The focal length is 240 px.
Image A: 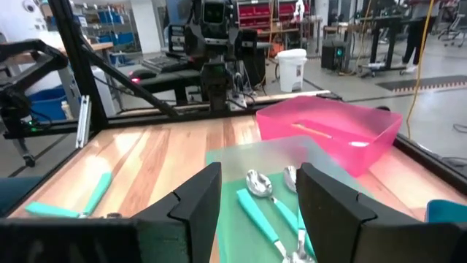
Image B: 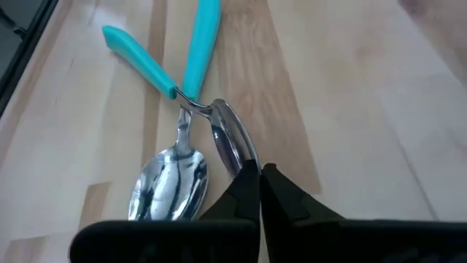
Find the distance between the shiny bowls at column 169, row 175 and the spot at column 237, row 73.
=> approximately 7.2 cm
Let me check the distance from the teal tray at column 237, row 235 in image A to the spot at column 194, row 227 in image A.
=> approximately 28.1 cm
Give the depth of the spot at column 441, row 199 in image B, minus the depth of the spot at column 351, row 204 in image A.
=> 3.0 cm
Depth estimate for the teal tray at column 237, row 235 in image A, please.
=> approximately 32.2 cm
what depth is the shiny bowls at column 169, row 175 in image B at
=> approximately 11.8 cm
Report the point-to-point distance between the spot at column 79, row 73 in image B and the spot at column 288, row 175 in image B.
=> approximately 16.2 cm
